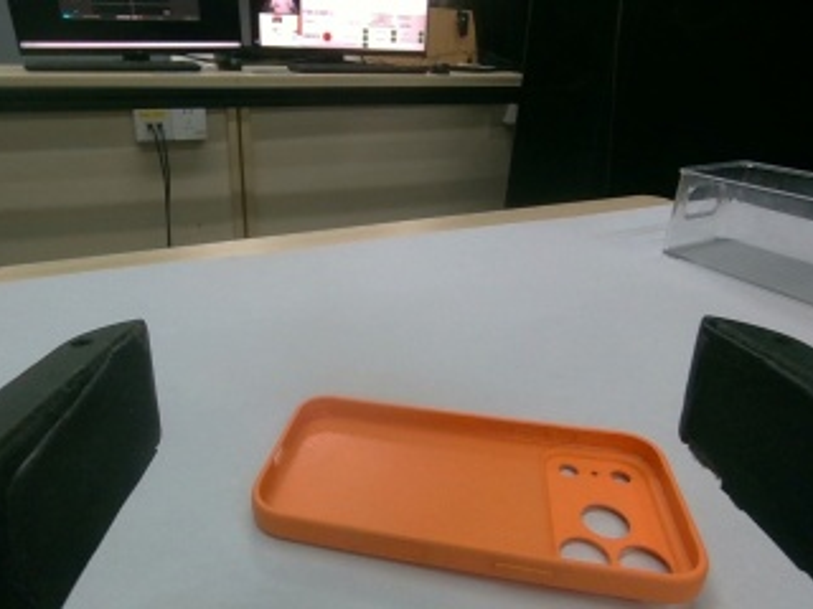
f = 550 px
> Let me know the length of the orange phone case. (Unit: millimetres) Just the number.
159
